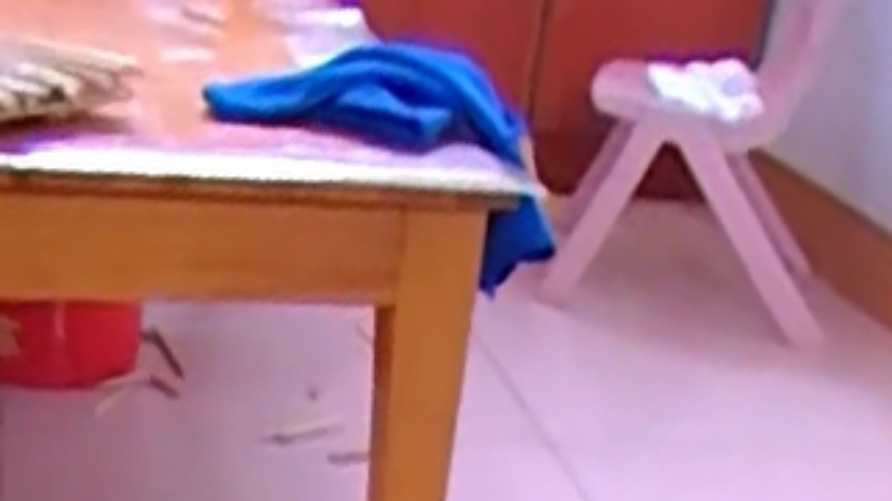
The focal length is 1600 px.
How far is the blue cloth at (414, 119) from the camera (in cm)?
118.9
